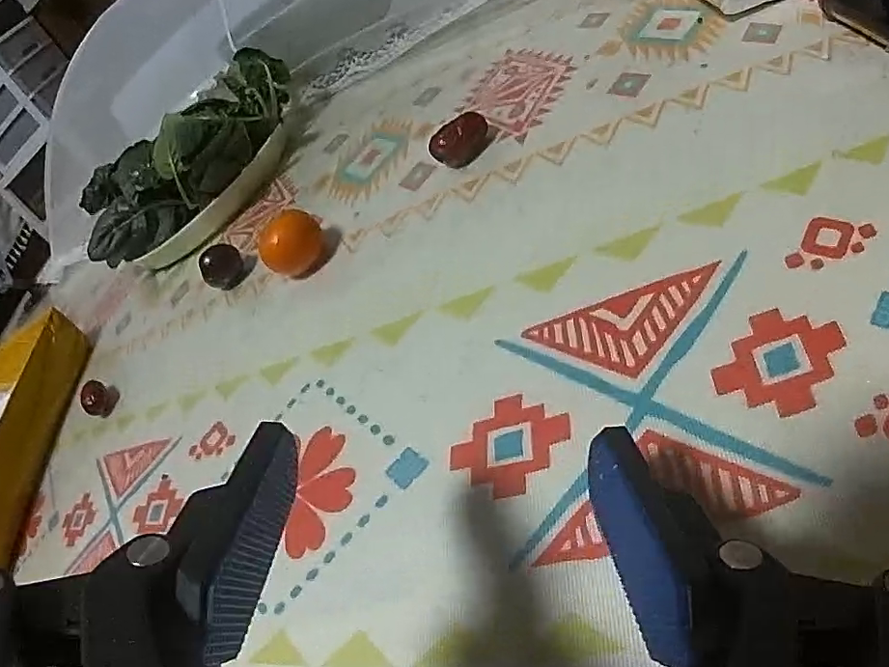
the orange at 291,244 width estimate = 3.1 cm
